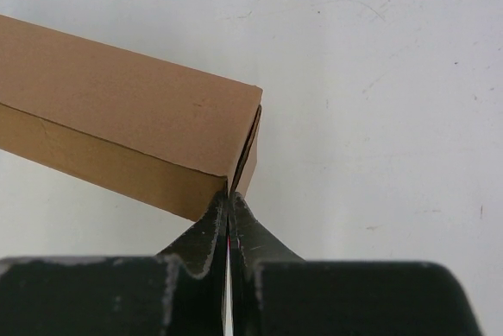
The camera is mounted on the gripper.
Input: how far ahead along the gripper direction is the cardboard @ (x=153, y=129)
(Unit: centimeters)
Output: About 2.4cm.
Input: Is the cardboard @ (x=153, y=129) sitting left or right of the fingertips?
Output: I'm going with left.
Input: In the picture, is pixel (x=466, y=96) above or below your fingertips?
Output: Pixel (x=466, y=96) appears above the fingertips in the picture.
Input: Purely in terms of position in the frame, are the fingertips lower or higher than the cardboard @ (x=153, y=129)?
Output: In the frame, the fingertips appear lower than the cardboard @ (x=153, y=129).
